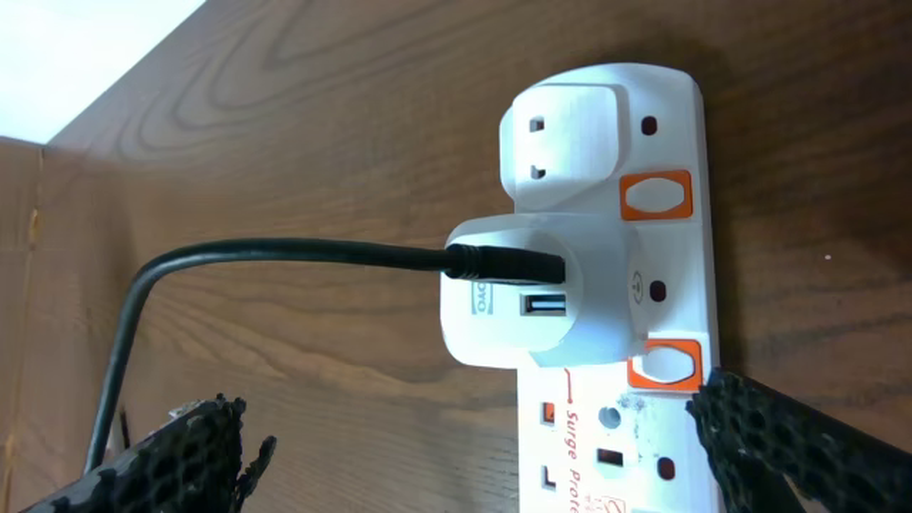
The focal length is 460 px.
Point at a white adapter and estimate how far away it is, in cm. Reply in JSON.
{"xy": [603, 337], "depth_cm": 12.7}
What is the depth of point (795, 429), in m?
0.07
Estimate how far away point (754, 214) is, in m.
0.15
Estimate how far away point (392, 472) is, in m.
0.25
